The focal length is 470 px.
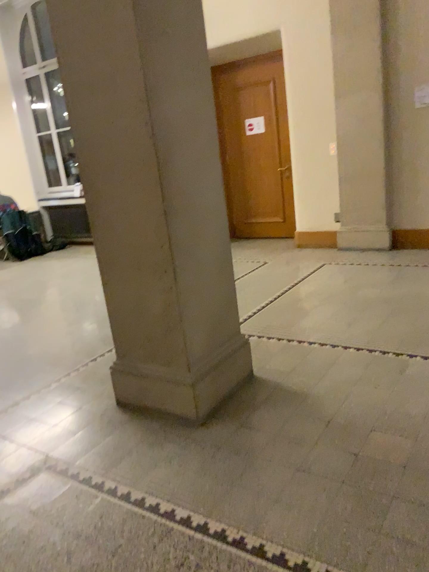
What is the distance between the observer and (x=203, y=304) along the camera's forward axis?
2533 millimetres

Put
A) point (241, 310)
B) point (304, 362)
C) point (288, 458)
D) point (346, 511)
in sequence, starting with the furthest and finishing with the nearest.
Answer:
1. point (241, 310)
2. point (304, 362)
3. point (288, 458)
4. point (346, 511)

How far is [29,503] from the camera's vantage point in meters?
2.06

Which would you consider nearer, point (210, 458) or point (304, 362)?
point (210, 458)

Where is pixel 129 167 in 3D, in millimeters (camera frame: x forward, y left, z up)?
(2303, 408, 546)

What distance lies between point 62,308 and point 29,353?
1003mm

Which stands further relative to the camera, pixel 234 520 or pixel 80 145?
pixel 80 145

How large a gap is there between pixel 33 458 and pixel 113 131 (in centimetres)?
167

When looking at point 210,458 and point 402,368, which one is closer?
point 210,458

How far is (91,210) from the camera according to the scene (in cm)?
257

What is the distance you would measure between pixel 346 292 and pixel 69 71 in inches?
112

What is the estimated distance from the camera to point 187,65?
2.30m

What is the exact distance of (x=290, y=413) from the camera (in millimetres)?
2465

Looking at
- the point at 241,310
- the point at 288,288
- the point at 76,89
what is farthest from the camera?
the point at 288,288

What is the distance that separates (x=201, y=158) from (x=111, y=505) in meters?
1.67

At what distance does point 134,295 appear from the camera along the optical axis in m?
2.55

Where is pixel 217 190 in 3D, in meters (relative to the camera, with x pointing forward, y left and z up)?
(2.58, -0.02, 0.49)

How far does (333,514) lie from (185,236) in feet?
4.51

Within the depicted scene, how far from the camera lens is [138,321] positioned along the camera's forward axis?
259 cm

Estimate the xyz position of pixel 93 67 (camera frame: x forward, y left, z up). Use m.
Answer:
(2.25, 0.57, 1.01)

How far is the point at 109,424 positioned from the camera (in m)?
2.59

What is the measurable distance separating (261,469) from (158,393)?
78 centimetres

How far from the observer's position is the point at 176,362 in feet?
8.13
